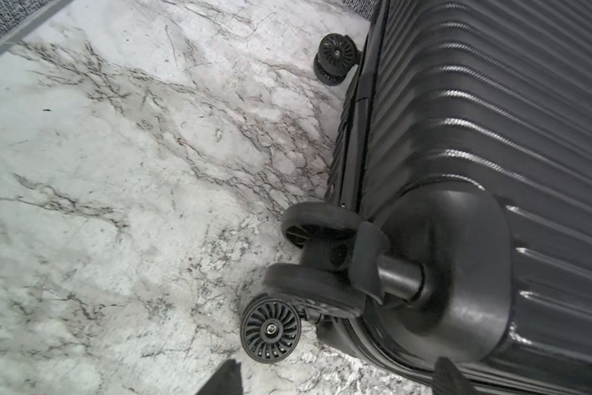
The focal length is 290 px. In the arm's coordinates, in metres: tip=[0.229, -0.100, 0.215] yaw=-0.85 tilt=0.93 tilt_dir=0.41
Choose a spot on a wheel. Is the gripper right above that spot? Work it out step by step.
Wheel: pixel (269, 326)
Going straight down, the gripper lands at: (249, 351)
Gap right in the picture ≈ 0.015 m
Gap up in the picture ≈ 0.019 m
Picture right, in the arm's axes = (cos(yaw), sin(yaw)) = (cos(-0.85), sin(-0.85)) = (0.660, -0.751)
Picture up, in the arm's axes = (-sin(yaw), cos(yaw)) = (0.751, 0.660)
Move = gap right * picture right + gap up * picture up = 0.015 * (0.660, -0.751) + 0.019 * (0.751, 0.660) = (0.024, 0.001) m
New position = tip + move = (0.229, -0.100) + (0.024, 0.001) = (0.253, -0.099) m
Length of the move = sqrt(0.024^2 + 0.001^2) = 0.024 m
Lined up (within 0.02 m)? 0.024 >= 0.02, so no
